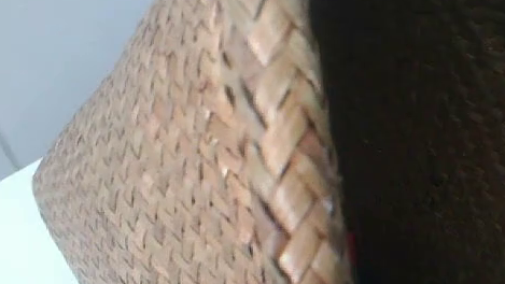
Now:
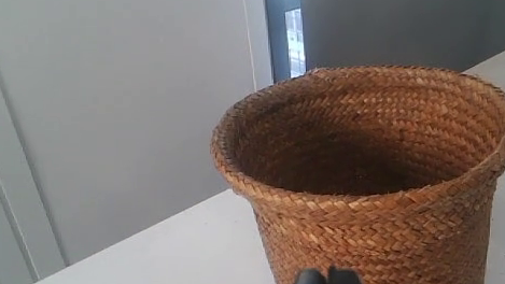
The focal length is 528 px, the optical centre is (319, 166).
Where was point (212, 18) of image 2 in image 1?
out of view
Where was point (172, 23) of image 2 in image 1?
out of view
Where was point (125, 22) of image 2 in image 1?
out of view
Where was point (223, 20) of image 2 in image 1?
out of view
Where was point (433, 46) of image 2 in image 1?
out of view
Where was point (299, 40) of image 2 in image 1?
out of view
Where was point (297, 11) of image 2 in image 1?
out of view
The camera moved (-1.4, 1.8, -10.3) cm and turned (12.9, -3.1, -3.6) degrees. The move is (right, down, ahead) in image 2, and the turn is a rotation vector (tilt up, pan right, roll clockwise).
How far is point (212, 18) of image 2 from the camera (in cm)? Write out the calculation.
Match in image 1: out of view, so can't triangulate
Depth ≈ 116.0 cm
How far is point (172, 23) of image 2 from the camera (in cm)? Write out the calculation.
Match in image 1: out of view, so can't triangulate
Depth ≈ 109.4 cm
